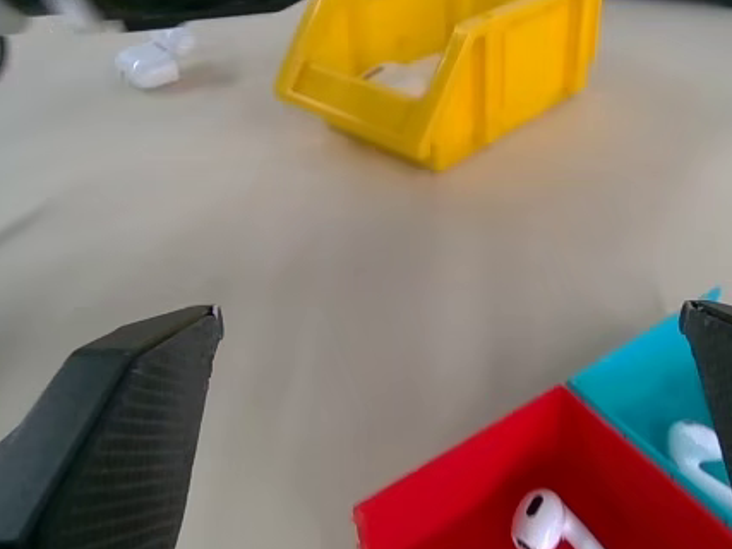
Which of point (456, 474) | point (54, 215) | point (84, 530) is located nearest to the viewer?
point (84, 530)

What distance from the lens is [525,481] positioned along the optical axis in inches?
7.86

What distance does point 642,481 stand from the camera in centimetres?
17.1

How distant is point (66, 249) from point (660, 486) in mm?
289

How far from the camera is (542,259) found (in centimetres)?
28.9

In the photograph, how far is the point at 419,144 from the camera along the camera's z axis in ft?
1.13

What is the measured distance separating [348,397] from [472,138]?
18.1cm

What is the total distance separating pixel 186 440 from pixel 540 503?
127 millimetres

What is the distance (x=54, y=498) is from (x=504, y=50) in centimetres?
33.7

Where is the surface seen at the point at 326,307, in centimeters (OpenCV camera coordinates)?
(-1.6, 1.4, 28.3)

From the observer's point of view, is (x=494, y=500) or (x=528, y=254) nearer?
(x=494, y=500)

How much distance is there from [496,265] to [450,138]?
9.0 cm

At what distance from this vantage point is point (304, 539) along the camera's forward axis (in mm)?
196

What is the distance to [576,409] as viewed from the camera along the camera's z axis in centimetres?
18.2

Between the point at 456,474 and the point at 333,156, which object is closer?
the point at 456,474

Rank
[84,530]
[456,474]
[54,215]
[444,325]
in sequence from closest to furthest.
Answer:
[84,530]
[456,474]
[444,325]
[54,215]

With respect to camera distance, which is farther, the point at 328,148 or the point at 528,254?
the point at 328,148

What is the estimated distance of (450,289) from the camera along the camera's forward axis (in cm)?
28.3

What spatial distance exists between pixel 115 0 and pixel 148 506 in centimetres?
23.6

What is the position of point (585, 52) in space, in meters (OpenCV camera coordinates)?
(0.135, -0.137, 0.408)

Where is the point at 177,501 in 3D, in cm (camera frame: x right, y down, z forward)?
(-2.3, 2.8, 8.5)

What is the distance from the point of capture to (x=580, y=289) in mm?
271

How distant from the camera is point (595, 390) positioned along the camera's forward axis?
0.620 ft
